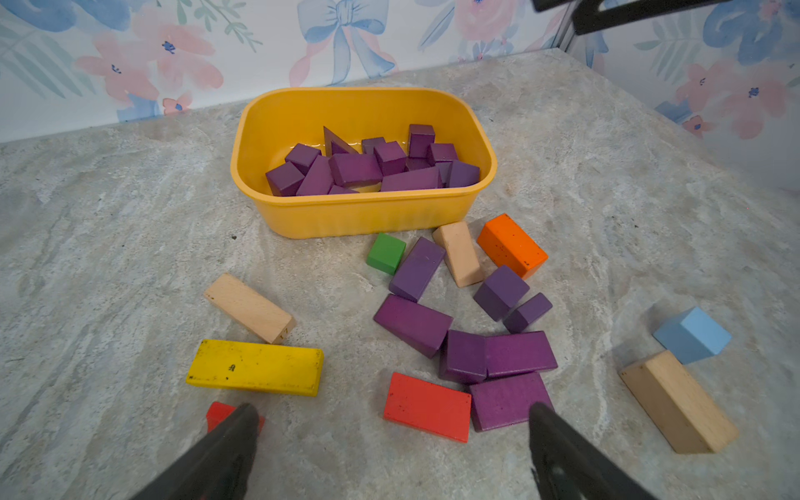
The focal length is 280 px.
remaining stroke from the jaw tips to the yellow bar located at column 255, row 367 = 8.4 centimeters
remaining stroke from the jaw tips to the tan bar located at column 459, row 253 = 18.3 centimeters
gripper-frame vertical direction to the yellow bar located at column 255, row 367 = down
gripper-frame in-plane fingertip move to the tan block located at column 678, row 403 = right 20.4 centimeters, down 9.2 centimeters
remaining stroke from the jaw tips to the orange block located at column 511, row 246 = 17.6 centimeters
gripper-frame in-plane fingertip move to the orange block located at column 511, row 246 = right 11.0 centimeters, down 2.6 centimeters
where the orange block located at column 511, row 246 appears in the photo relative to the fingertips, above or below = above
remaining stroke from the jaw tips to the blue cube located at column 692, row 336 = 11.5 centimeters
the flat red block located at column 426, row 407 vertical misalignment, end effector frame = down 9.4 centimeters
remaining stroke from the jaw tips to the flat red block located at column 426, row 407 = 7.0 centimeters
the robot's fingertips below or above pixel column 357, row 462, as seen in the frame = above
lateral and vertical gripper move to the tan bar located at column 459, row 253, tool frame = right 6.4 centimeters, down 3.6 centimeters
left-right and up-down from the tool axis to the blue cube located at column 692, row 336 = right 24.7 centimeters, down 7.3 centimeters
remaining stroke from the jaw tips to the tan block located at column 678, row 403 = 7.2 centimeters
